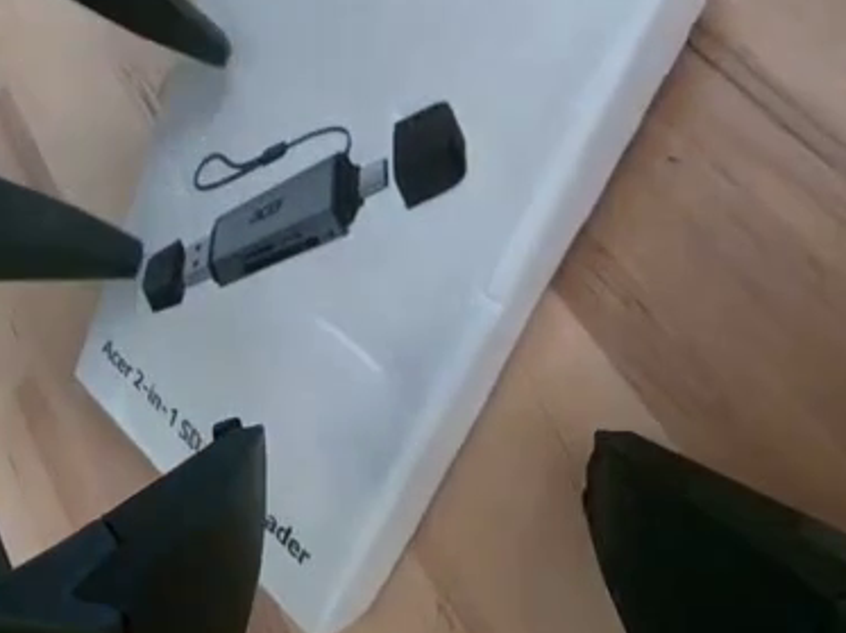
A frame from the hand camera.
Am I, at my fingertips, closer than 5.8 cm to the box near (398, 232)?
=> yes
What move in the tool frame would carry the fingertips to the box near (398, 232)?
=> left: 0.5 cm, then up: 2.8 cm, then forward: 2.0 cm
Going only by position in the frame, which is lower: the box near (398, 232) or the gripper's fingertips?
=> the gripper's fingertips
